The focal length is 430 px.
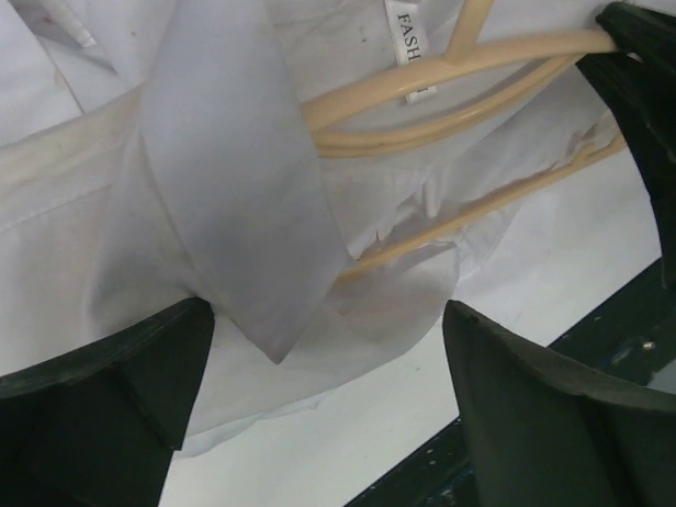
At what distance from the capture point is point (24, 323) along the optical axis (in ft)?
0.448

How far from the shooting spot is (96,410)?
3.25 inches

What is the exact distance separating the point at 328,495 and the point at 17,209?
0.994 ft

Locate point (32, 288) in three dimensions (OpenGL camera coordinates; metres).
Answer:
(-0.097, -0.011, -0.135)

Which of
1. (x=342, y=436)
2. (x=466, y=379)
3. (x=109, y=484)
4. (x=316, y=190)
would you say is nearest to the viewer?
(x=109, y=484)

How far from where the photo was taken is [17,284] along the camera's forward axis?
0.439ft

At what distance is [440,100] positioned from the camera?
167mm

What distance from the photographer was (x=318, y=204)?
14.6cm

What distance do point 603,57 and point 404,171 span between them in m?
0.090

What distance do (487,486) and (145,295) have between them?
115 millimetres

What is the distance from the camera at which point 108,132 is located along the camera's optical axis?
138 mm

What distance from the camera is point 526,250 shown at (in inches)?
11.35

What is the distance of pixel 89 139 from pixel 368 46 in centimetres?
10.0

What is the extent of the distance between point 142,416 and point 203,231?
55mm

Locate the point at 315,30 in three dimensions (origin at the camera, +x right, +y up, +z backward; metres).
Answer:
(-0.008, 0.079, -0.151)

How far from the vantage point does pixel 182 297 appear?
0.143 meters

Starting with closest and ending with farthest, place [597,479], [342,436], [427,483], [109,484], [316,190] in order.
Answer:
[597,479], [109,484], [316,190], [342,436], [427,483]

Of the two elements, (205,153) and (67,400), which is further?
(205,153)

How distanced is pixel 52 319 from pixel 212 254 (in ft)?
0.190

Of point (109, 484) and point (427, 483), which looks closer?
point (109, 484)

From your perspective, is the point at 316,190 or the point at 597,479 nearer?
the point at 597,479

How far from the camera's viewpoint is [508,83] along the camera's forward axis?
0.175m

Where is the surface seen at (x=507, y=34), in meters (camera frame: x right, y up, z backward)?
(0.063, 0.082, -0.160)
